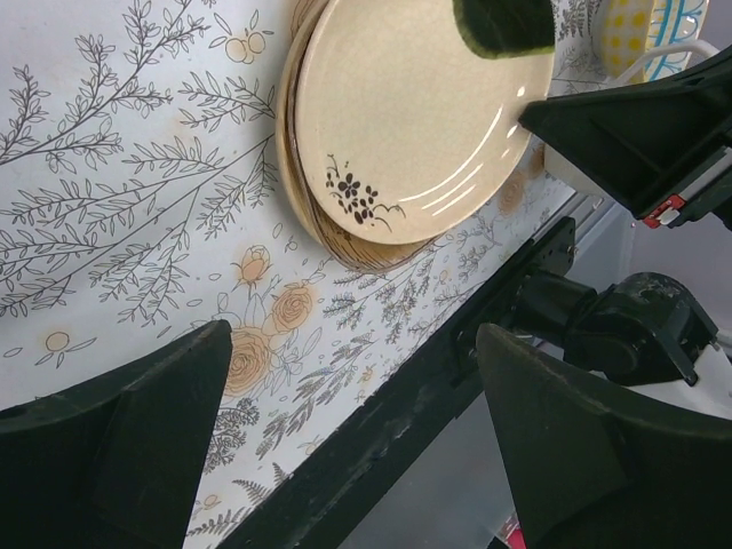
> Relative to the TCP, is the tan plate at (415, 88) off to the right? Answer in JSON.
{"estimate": true}
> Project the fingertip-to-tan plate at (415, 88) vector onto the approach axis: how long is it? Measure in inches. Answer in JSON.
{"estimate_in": 5.6}
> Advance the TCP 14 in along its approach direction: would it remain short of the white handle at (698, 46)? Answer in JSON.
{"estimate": false}
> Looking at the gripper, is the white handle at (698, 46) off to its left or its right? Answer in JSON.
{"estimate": "right"}
